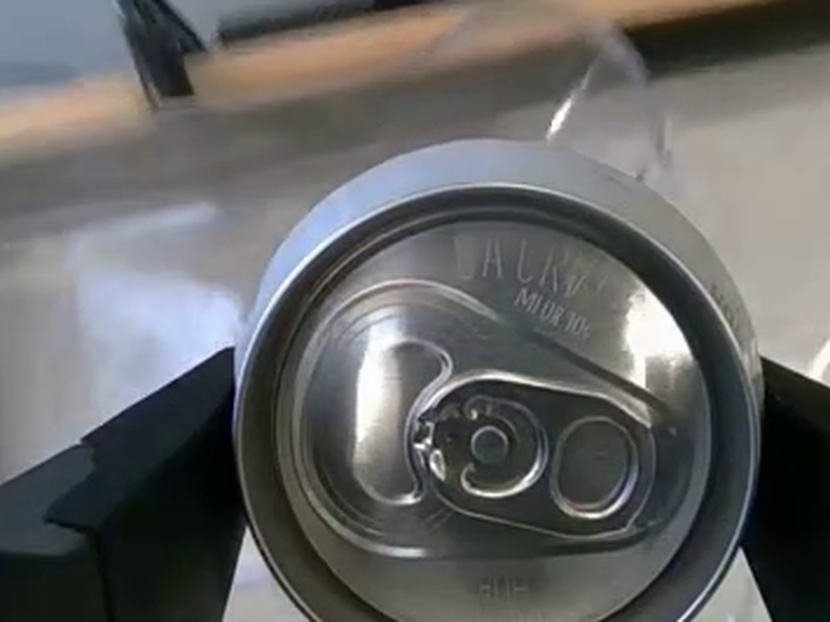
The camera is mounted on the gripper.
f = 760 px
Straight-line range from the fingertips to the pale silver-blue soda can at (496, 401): 0.03 meters.
